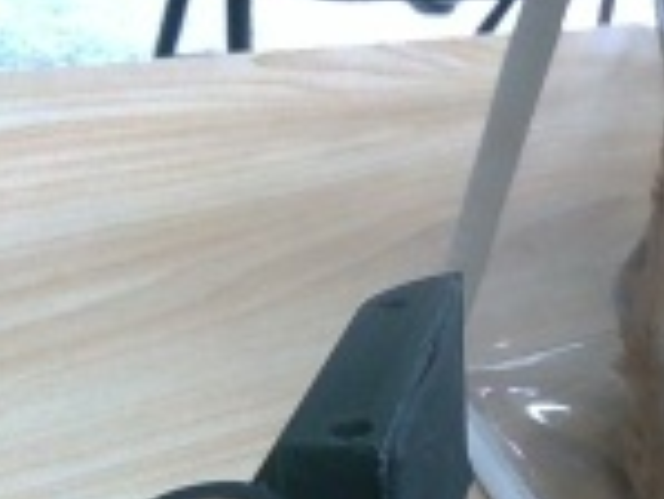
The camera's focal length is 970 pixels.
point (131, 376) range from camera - 0.285 metres
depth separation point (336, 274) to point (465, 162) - 0.055 metres
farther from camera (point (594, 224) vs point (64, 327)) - point (594, 224)
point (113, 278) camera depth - 0.312 metres
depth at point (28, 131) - 0.359 metres
